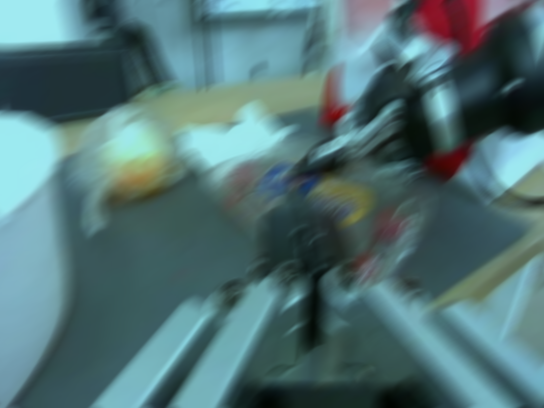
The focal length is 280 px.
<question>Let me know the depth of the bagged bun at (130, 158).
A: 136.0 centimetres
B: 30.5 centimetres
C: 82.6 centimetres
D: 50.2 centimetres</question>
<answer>B</answer>
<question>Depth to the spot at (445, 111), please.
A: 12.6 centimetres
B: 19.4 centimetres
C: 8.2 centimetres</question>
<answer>B</answer>
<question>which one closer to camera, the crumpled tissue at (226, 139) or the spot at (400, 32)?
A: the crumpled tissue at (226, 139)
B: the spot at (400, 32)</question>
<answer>B</answer>
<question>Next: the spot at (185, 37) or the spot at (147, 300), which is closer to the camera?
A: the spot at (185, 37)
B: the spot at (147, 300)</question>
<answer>B</answer>
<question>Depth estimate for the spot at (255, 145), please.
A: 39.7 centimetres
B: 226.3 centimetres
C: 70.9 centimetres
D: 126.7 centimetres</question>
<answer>A</answer>
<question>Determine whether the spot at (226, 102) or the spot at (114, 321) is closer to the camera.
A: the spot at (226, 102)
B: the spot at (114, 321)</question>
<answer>B</answer>
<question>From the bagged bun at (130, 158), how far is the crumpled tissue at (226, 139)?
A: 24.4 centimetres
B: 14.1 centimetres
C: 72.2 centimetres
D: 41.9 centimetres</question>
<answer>B</answer>
